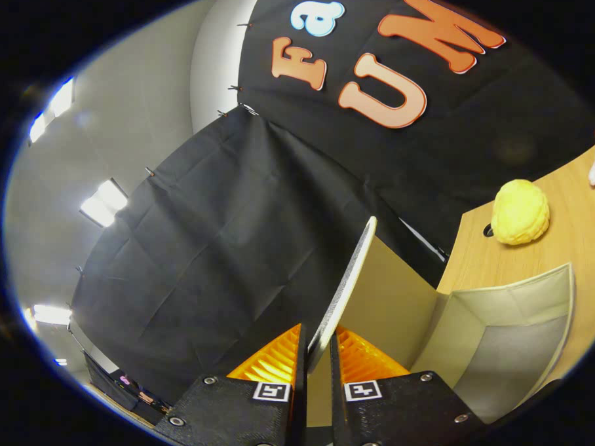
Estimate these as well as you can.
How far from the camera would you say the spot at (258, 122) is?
approx. 45.4 inches

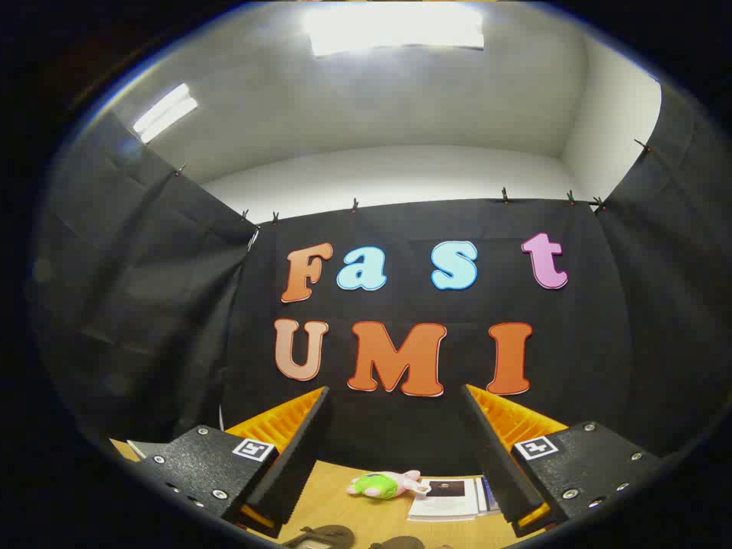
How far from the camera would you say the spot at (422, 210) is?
approx. 48.4 inches

